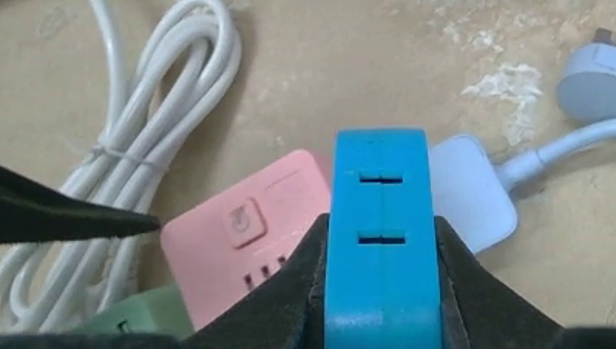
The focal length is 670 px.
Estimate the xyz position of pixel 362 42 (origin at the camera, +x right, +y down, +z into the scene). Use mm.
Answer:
(25, -60, 300)

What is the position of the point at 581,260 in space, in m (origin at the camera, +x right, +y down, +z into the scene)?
(0.108, 0.034, 0.256)

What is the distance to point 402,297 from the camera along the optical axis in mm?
101

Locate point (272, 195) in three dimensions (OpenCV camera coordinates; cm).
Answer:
(-1.0, 0.6, 21.0)

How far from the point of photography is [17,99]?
36.2cm

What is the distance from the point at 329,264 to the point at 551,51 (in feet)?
0.661

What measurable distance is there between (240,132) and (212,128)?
0.048 feet

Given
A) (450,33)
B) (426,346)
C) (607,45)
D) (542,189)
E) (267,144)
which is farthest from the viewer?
(267,144)

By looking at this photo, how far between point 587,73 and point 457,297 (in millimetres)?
161

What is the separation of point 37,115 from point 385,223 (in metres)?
0.286

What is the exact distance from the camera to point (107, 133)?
31.0cm

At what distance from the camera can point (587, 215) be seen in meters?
0.257

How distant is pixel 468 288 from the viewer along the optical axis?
10.3 centimetres

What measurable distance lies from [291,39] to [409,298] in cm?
22.9

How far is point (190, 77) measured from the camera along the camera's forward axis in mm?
310

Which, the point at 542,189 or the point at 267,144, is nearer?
the point at 542,189

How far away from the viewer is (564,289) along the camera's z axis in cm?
25.7

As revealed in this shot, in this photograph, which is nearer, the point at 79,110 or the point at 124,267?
the point at 124,267

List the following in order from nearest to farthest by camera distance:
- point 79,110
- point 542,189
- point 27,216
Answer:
1. point 27,216
2. point 542,189
3. point 79,110

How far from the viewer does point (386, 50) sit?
296mm

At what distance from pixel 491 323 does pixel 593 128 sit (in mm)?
178

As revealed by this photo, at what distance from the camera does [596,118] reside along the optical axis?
0.248 m
